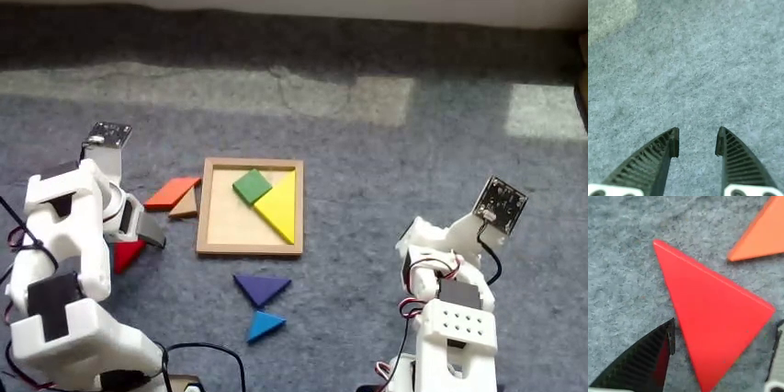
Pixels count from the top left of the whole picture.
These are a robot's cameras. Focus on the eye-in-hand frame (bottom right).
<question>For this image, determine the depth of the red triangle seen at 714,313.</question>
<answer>10.7 centimetres.</answer>
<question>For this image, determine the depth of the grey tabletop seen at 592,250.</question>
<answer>10.9 centimetres.</answer>
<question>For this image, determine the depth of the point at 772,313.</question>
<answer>10.3 centimetres.</answer>
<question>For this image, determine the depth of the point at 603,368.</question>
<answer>13.6 centimetres.</answer>
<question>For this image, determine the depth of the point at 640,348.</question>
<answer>10.1 centimetres.</answer>
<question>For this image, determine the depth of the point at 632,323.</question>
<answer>12.3 centimetres.</answer>
